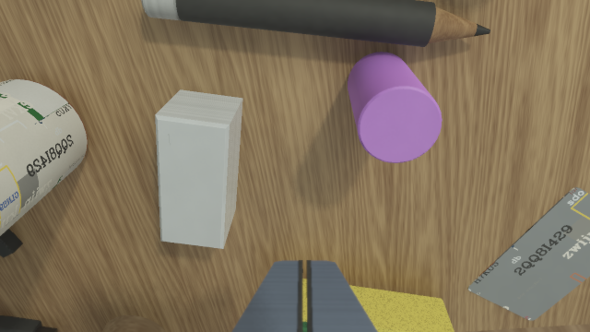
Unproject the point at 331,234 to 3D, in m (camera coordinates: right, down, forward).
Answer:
(0.021, 0.040, 0.233)

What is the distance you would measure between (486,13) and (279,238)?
155 millimetres

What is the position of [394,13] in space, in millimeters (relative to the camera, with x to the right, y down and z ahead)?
(39, -61, 159)

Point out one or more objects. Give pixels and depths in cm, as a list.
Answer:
- block [197, 167]: 17.4 cm
- cylinder [392, 109]: 13.9 cm
- card [542, 260]: 23.4 cm
- plug [22, 325]: 27.4 cm
- marker [327, 18]: 16.1 cm

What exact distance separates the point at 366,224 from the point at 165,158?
118 millimetres

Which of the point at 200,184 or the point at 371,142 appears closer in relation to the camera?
the point at 371,142

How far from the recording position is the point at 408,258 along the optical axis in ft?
0.78

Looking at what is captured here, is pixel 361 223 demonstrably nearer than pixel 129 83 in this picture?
No

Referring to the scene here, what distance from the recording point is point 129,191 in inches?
8.89

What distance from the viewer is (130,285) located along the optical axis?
10.24 inches

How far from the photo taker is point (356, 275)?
24.7 centimetres

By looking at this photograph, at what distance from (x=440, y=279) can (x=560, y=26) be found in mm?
151

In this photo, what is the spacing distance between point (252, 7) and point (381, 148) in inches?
2.99

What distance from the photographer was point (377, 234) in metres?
0.23

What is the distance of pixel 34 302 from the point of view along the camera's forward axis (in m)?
0.27

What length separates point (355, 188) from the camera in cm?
21.8

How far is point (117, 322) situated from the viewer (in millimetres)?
270

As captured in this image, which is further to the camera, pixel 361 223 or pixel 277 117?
pixel 361 223
